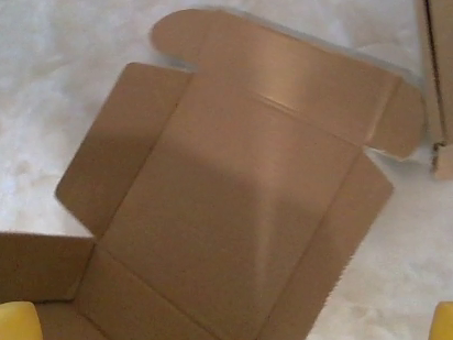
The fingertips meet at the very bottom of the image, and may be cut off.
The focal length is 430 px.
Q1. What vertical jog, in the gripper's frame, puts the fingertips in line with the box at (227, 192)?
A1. down: 3.1 in

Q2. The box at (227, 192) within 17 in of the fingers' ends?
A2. yes

